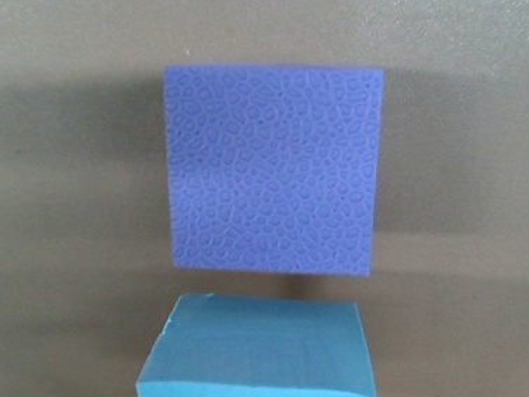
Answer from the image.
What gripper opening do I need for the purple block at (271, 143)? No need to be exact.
6 cm
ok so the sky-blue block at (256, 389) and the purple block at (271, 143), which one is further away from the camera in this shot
the purple block
